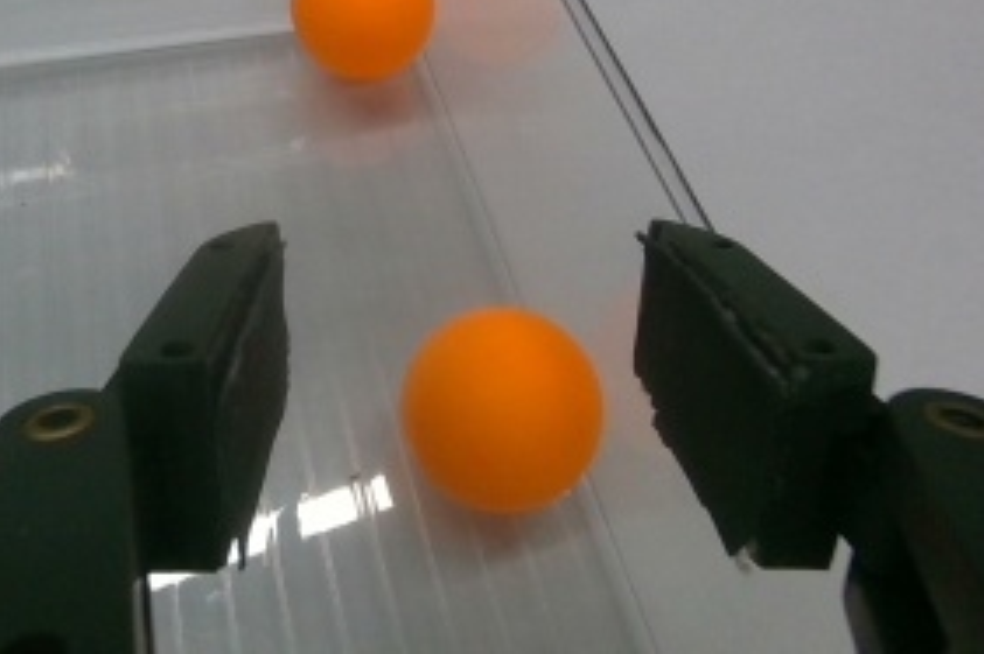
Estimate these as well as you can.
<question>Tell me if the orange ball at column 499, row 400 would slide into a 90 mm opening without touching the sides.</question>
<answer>Yes.</answer>
